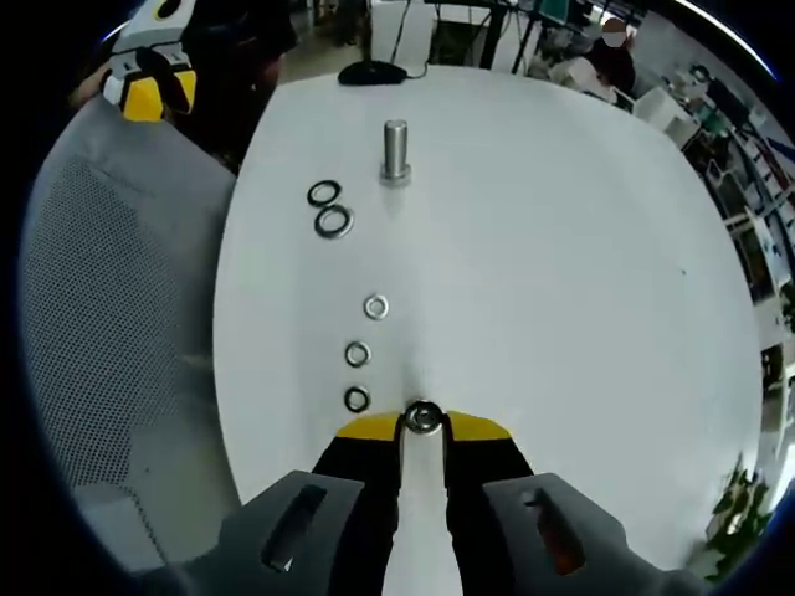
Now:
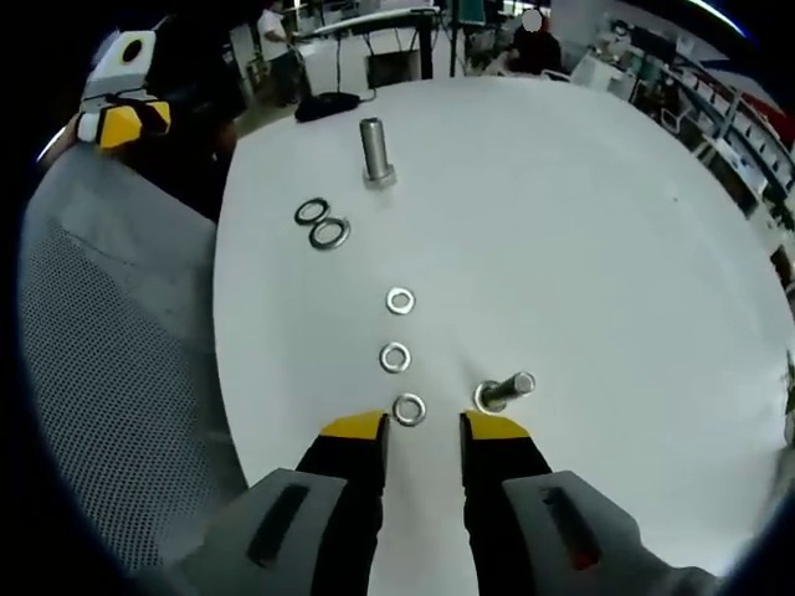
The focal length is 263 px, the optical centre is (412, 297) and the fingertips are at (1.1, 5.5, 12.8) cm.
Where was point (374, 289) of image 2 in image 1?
[358, 289]
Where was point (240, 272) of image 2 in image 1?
[248, 237]
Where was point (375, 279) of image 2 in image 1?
[361, 280]
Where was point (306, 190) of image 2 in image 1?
[324, 168]
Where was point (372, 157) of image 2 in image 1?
[391, 157]
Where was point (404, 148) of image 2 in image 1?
[429, 142]
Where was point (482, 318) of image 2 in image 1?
[443, 341]
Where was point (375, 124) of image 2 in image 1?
[401, 128]
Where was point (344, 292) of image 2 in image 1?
[332, 284]
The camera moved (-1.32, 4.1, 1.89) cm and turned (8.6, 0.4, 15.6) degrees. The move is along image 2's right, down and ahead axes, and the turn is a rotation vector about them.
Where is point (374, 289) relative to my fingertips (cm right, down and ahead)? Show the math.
In image 1: (358, 289)
Lens distortion: small
Without the rotation = (358, 289) rotated by (-8.6, -0.4, -15.6) degrees = (361, 343)
Shift in y = 343 - 289 = 54 px
Pixels from centre = 343 - 297 = 46 px
Depth = (focal length * move down - pixels from centre * move ahead) / shift = (263 * 4.1 - 46 * 1.89) / 54 = (1078.3 - 86.94) / 54 = 991.36 / 54 = 18.4 cm
Right of the camera = (x - centre x) * depth / focal length = (374 - 412) * 18.4 / 263 = -2.7 cm
Down from the camera = (y - centre y) * depth / focal length = (289 - 297) * 18.4 / 263 = -0.6 cm
Offset = (right, down, depth) - fingertips = (-2.7, -0.6, 18.4) - (1.1, 5.5, 12.8) = (-3.8, -6.1, 5.6) cm
Is that point where the fingertips would close? no
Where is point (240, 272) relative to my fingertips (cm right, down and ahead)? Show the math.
In image 1: (248, 237)
Lens distortion: noticeable, but triangulation still works here
Without the rotation = (248, 237) rotated by (-8.6, -0.4, -15.6) degrees = (242, 323)
Shift in y = 323 - 272 = 51 px
Pixels from centre = 323 - 297 = 26 px
Depth = (focal length * move down - pixels from centre * move ahead) / shift = (263 * 4.1 - 26 * 1.89) / 51 = (1078.3 - 49.14) / 51 = 1029.16 / 51 = 20.2 cm
Right of the camera: about -15.7 cm
Down from the camera: about -2.2 cm
Offset = (right, down, depth) - fingertips = (-15.7, -2.2, 20.2) - (1.1, 5.5, 12.8) = (-16.8, -7.7, 7.4) cm
Is that point where the fingertips would close? no
